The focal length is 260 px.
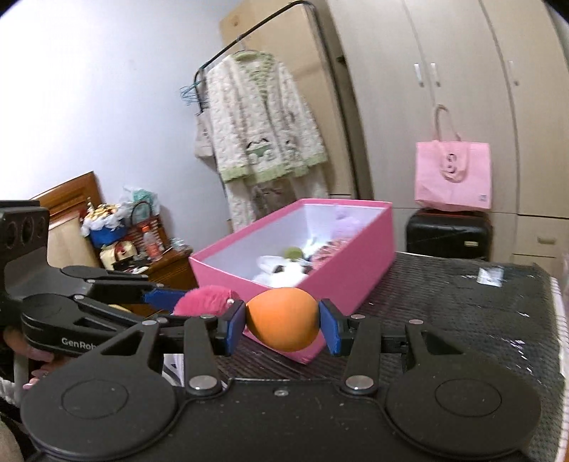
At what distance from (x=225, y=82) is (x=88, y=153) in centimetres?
85.6

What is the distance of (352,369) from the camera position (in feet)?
0.196

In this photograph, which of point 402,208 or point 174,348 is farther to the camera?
point 402,208

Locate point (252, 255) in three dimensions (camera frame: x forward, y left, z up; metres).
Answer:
(0.468, 0.049, -0.014)

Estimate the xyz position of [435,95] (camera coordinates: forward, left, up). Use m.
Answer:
(0.795, -0.620, 0.606)

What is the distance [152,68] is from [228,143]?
921 millimetres

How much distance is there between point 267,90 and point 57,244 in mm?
1279

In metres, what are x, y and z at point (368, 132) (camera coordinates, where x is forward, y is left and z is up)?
(1.056, -0.394, 0.514)

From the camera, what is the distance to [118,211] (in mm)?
1119

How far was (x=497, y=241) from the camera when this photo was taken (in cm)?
87.1

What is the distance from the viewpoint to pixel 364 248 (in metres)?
0.346

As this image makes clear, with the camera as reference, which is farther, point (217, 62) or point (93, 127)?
point (217, 62)

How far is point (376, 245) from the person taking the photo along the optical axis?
14.94 inches

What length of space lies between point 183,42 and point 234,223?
135.6 centimetres

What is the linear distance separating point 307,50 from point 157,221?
1234mm

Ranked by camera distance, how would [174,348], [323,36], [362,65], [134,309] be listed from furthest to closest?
[134,309] > [362,65] > [323,36] > [174,348]

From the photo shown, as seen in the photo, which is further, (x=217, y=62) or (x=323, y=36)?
(x=217, y=62)

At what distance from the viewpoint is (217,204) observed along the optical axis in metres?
1.723

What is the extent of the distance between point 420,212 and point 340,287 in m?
0.844

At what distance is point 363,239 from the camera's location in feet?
1.126

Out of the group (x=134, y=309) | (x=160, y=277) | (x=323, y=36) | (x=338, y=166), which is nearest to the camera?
(x=323, y=36)

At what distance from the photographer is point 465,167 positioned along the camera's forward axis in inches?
30.39

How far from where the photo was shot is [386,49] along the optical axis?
81.8 centimetres
